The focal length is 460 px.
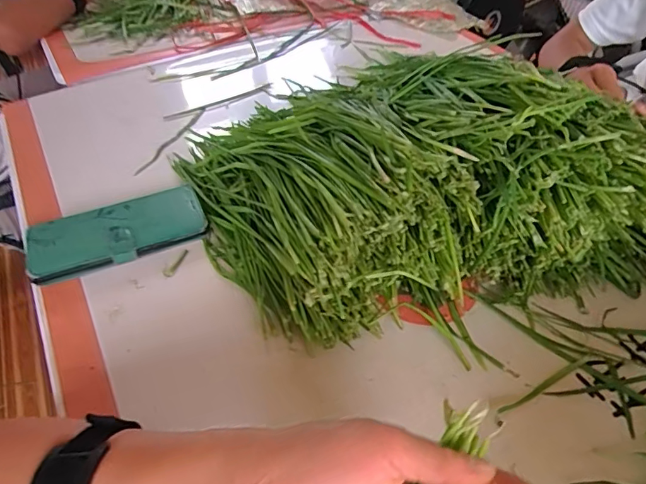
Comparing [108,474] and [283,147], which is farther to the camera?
[283,147]

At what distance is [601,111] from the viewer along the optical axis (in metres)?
0.355

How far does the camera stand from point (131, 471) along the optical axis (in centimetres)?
25.8

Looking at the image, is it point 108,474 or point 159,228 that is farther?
point 159,228

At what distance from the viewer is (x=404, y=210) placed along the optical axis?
0.345 m

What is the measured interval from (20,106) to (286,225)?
46.6 cm

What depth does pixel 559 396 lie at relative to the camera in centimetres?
35.2

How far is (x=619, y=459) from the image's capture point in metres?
0.319

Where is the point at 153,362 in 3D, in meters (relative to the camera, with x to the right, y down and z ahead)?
(-0.137, 0.097, 0.384)

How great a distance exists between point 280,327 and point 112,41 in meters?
0.643

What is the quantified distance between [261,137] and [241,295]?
15.6 cm

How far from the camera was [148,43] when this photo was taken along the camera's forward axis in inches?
30.29

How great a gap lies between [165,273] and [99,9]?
0.684m

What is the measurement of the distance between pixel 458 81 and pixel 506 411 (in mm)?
286

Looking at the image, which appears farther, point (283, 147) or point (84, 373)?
point (283, 147)

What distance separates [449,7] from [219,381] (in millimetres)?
885

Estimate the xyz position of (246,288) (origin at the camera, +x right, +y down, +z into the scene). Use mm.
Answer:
(-69, 42, 422)

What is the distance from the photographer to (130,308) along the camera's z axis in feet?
1.374

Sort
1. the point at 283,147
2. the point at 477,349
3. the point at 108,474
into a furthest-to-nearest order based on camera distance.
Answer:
1. the point at 283,147
2. the point at 477,349
3. the point at 108,474

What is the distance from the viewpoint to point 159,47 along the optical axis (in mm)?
763

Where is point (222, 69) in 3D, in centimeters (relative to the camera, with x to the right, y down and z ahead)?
(-15.6, -26.9, 71.3)

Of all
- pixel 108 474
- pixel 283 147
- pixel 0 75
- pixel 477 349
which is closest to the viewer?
pixel 108 474

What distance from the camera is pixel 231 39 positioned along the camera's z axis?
30.77 inches
